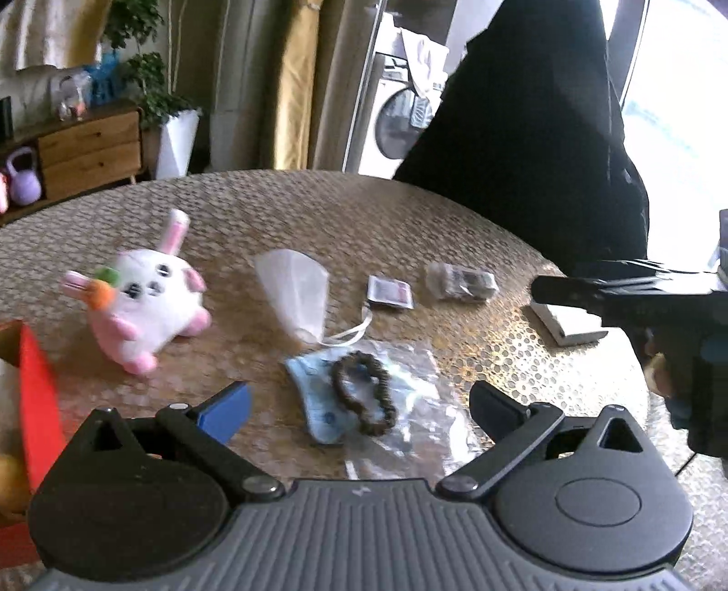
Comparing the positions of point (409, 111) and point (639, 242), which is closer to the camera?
point (639, 242)

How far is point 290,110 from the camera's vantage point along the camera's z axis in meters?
1.39

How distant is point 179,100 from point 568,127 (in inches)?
62.22

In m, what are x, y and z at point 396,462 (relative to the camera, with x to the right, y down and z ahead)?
(0.027, 0.123, 0.242)

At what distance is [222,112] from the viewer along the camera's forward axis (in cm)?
140.4

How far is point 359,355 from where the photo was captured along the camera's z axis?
0.982ft

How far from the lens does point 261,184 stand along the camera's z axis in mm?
572

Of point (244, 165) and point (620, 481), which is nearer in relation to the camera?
point (620, 481)

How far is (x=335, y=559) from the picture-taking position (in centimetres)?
3.8

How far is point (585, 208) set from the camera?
653 mm

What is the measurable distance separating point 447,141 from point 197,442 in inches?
33.62

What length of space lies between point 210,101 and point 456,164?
1416 millimetres

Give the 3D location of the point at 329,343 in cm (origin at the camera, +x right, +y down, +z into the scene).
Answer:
(-3.1, 3.8, 32.7)

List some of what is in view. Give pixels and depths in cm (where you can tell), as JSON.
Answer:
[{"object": "dark brown scrunchie", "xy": [364, 393], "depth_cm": 28.2}, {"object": "white face mask", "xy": [296, 293], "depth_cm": 33.3}, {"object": "light blue cloth", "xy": [319, 400], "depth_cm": 26.6}, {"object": "white box", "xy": [569, 325], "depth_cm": 39.4}, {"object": "clear wrapped packet", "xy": [460, 282]}, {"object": "red box", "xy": [39, 409]}]

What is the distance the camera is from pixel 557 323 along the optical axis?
0.40 meters

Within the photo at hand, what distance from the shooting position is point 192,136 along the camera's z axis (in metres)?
1.43

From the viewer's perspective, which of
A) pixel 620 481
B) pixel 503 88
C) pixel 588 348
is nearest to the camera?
pixel 620 481

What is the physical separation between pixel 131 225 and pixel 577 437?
542 millimetres
